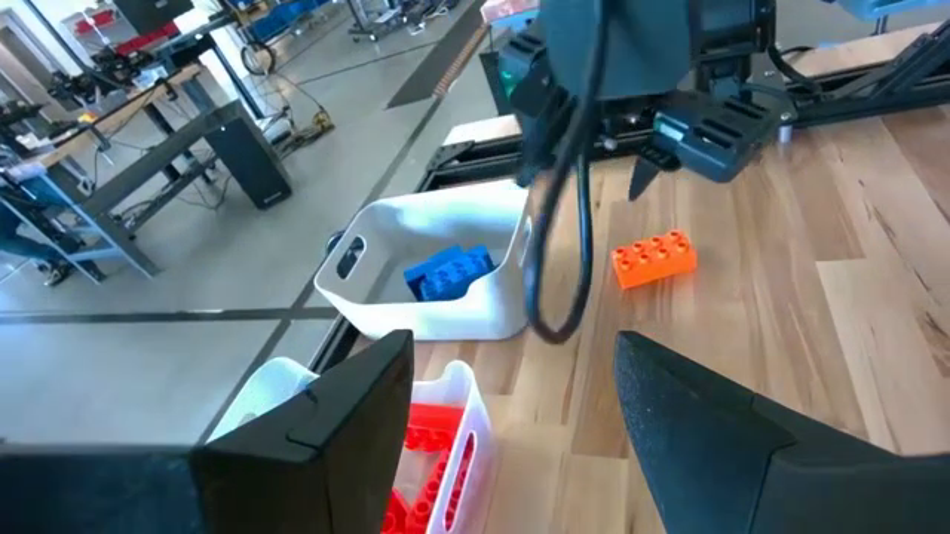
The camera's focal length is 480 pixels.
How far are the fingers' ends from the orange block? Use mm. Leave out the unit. 321
